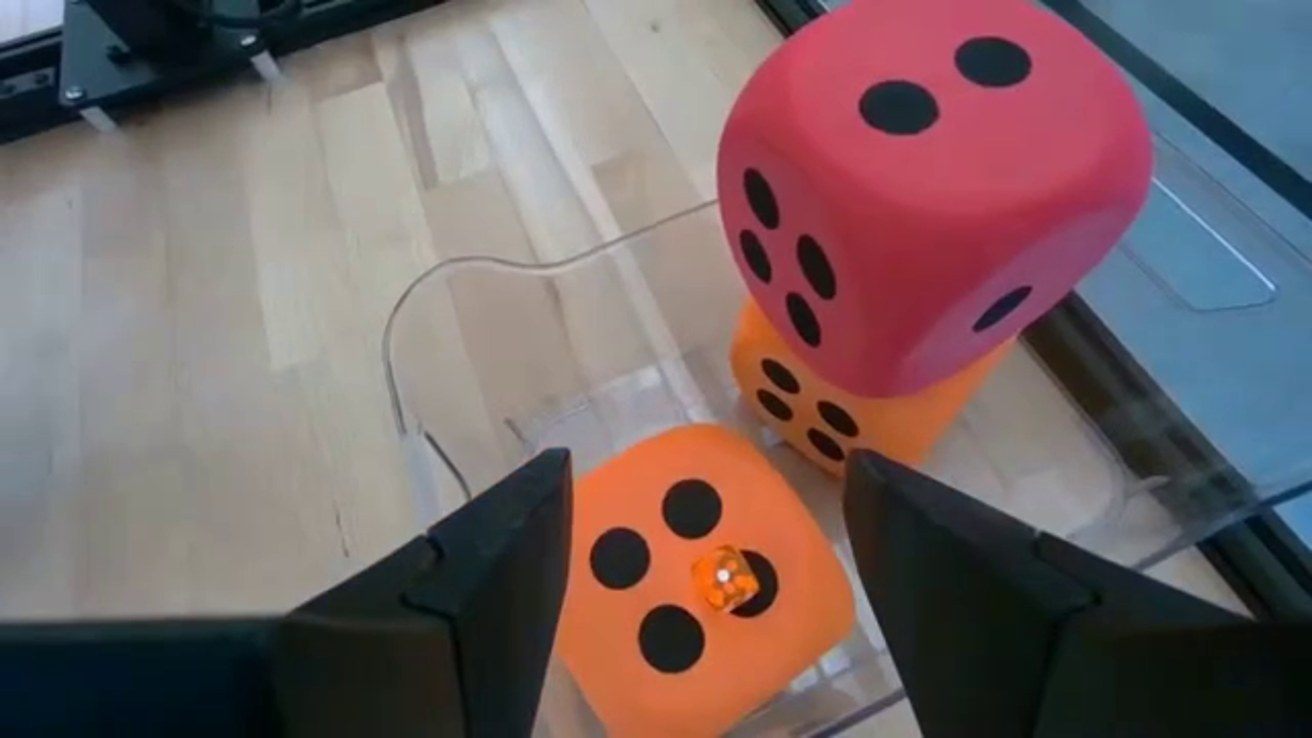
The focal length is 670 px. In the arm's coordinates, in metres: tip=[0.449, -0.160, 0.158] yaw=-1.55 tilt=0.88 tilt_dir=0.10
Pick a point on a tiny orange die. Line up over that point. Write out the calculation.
Tiny orange die: pixel (722, 581)
Where the gripper would land: (721, 585)
Gap right in the picture ≈ 0.000 m
Gap up in the picture ≈ 0.002 m
Picture right, in the arm's axes = (cos(yaw), sin(yaw)) = (cos(-1.55), sin(-1.55)) = (0.021, -1.000)
Picture up, in the arm's axes = (-sin(yaw), cos(yaw)) = (1.000, 0.021)
Move = gap right * picture right + gap up * picture up = 0.000 * (0.021, -1.000) + 0.002 * (1.000, 0.021) = (0.002, 0.000) m
Target = tip + move = (0.449, -0.160) + (0.002, 0.000) = (0.451, -0.160) m
Distance to move = sqrt(0.002^2 + 0.000^2) = 0.002 m
Lined up before the move (within 0.02 m)? 0.002 < 0.02, so yes
